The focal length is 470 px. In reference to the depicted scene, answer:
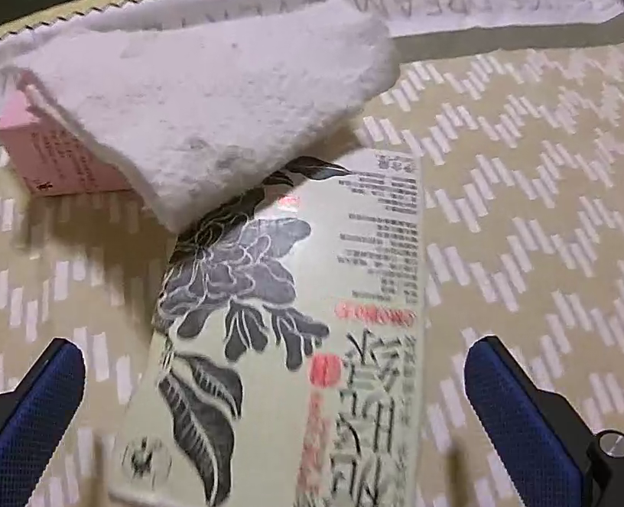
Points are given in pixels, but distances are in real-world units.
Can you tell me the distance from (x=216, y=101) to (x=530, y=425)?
0.382 feet

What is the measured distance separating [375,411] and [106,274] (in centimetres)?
10.4

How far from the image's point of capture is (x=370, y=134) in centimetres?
19.8

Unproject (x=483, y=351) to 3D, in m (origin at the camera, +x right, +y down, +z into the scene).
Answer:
(0.041, 0.024, 0.106)

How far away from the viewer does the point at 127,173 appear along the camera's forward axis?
0.399 feet

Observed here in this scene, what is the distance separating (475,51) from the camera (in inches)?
9.39

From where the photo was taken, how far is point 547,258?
17.0 cm

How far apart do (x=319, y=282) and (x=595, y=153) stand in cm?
17.2

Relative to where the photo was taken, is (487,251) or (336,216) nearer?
(336,216)

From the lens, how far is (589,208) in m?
0.185

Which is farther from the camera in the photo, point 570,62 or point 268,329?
point 570,62

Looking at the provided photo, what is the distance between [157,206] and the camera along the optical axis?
120mm

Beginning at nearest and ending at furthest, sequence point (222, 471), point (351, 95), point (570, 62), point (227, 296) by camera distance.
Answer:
point (222, 471), point (227, 296), point (351, 95), point (570, 62)

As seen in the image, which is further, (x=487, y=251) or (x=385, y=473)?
(x=487, y=251)

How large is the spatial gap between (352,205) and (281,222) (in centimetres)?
2.2

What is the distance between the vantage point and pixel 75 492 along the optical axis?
0.116 metres

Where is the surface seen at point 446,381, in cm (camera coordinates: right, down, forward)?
(4.3, 4.1, 14.3)

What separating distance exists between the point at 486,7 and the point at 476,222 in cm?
17.0

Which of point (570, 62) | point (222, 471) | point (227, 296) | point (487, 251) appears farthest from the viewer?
point (570, 62)

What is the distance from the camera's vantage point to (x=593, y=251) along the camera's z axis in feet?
0.565

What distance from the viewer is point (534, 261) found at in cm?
16.8

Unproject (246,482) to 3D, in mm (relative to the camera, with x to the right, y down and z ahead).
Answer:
(-14, 52, 96)
